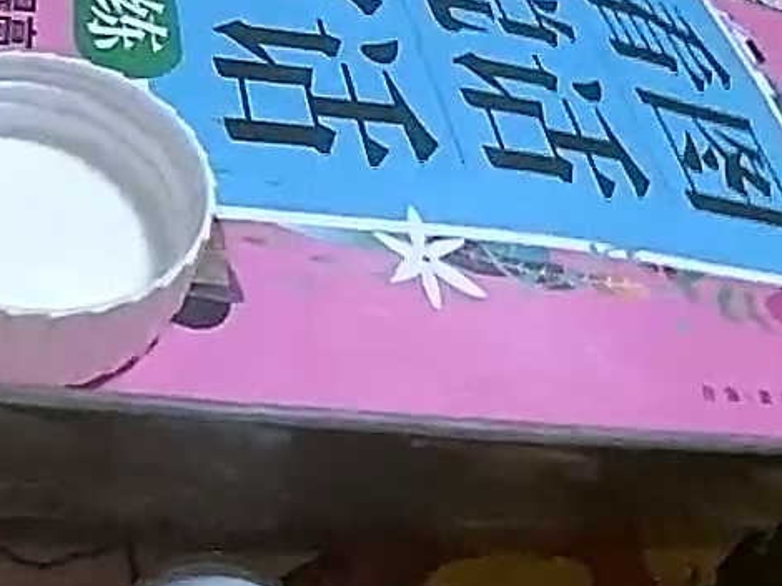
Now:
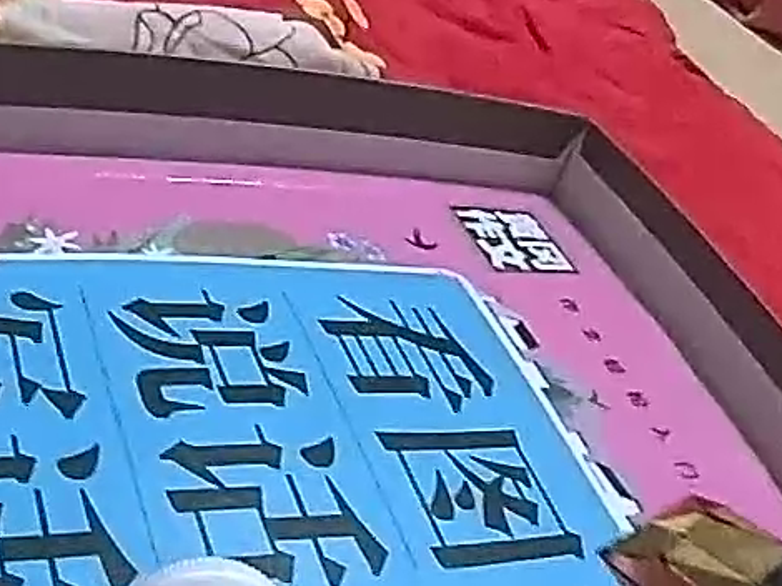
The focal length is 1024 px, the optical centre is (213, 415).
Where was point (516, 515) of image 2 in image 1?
[752, 185]
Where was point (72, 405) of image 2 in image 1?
[370, 5]
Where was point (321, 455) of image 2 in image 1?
[590, 92]
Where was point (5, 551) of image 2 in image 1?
[317, 107]
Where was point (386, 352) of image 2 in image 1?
[640, 29]
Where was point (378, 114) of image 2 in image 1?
out of view
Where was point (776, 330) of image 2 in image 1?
out of view
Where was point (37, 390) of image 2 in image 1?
out of view
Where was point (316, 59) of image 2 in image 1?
out of view
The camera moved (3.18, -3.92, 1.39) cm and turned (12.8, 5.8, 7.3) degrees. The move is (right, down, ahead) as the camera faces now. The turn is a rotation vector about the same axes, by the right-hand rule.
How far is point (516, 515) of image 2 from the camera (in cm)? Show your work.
In image 1: (752, 185)
Lens distortion: too large to triangulate
Depth by eye ≈ 21.2 cm
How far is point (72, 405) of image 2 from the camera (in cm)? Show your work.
In image 1: (370, 5)
Lens distortion: too large to triangulate
Depth by eye ≈ 20.4 cm
